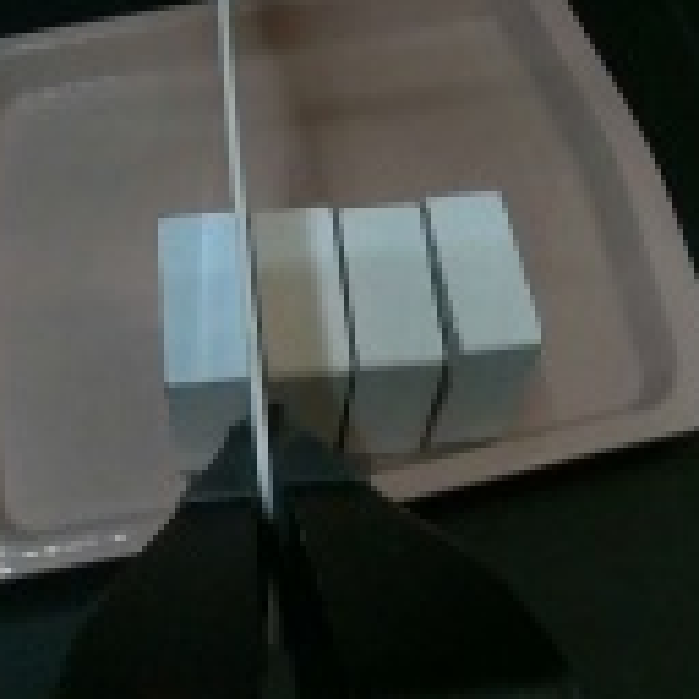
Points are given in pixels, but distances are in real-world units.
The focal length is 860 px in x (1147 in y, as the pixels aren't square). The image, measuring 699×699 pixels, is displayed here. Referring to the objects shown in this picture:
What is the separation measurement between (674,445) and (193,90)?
6.23 inches

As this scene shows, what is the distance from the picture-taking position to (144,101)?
263mm

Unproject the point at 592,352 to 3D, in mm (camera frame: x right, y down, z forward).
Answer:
(65, 1, 241)

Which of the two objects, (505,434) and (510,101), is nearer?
(505,434)

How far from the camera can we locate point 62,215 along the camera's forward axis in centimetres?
24.2

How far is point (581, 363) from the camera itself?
23.9 centimetres

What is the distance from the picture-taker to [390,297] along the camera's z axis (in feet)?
0.635

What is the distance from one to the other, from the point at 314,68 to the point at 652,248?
0.357ft

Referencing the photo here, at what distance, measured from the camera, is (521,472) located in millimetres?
215

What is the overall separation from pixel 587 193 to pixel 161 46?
0.135 meters

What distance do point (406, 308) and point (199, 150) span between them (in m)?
0.094

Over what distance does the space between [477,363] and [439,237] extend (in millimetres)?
24

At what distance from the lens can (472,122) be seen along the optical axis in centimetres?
27.2

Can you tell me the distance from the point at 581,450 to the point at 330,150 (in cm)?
9.9

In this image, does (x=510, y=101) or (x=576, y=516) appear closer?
(x=576, y=516)

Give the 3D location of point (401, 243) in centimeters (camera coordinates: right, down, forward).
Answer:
(1.1, -1.8, 20.0)

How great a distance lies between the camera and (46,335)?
0.738 ft

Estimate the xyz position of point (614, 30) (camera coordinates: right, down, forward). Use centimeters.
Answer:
(8.8, -8.0, 29.7)

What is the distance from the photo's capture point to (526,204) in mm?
260

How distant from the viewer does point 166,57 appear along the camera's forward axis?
0.878ft
